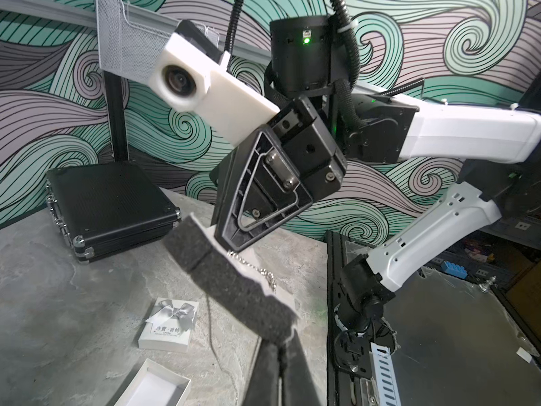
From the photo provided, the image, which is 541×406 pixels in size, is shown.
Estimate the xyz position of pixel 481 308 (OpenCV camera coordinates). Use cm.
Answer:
(58.6, 27.3, 60.7)

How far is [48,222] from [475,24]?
994 millimetres

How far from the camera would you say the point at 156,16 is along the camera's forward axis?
532 millimetres

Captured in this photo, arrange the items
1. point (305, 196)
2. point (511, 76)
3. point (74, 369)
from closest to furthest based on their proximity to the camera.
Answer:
point (305, 196)
point (74, 369)
point (511, 76)

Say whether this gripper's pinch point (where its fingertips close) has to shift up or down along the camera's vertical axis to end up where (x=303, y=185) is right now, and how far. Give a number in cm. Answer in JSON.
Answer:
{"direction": "up", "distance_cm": 6.4}

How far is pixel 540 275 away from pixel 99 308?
2454 mm

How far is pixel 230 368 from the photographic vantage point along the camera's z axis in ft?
1.207

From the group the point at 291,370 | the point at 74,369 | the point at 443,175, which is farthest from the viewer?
the point at 443,175

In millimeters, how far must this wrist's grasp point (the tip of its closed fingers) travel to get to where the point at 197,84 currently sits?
150

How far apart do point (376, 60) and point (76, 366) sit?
763 mm

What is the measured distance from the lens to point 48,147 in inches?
22.59

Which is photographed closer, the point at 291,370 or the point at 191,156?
the point at 291,370

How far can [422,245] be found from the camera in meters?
0.356

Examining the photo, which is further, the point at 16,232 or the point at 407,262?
the point at 16,232

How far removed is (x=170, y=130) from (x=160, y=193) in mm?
219

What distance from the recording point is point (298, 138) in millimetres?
159

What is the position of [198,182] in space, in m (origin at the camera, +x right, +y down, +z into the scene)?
(-0.240, -0.062, 0.774)

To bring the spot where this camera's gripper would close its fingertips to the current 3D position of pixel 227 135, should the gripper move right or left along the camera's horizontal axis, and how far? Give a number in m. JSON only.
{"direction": "left", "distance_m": 0.037}

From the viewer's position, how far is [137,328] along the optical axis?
1.277 ft

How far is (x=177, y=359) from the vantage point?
36.4cm

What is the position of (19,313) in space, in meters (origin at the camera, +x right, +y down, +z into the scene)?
(-0.396, 0.164, 0.368)

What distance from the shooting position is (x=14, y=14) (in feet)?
1.485

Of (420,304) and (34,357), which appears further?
(420,304)

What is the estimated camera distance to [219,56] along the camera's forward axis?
0.507 feet

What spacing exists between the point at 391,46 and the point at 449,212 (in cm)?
37.5

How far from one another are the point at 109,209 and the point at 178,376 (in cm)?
35.6

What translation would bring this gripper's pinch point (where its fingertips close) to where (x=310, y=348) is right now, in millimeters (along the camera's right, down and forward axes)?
(72, 202, 324)
